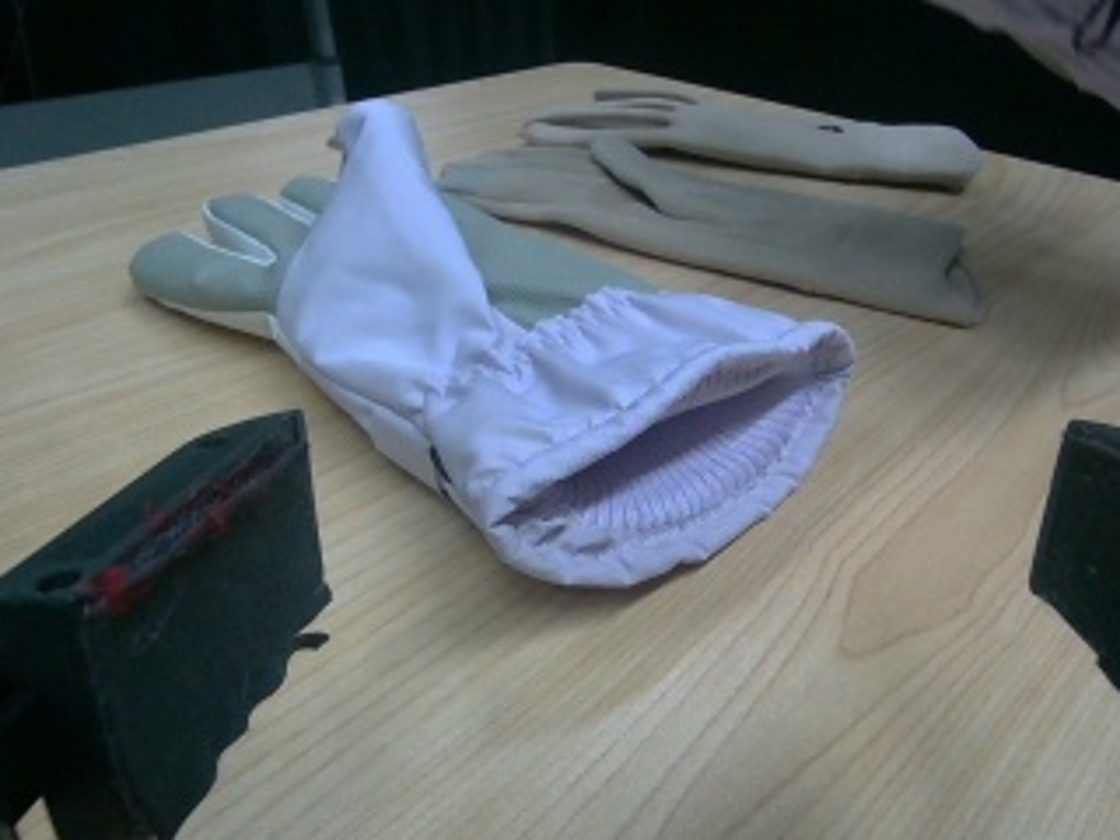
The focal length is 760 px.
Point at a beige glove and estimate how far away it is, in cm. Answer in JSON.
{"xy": [876, 257], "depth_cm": 31.1}
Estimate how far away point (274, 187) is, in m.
0.379
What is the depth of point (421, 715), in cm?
14.2
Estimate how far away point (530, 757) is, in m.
0.135
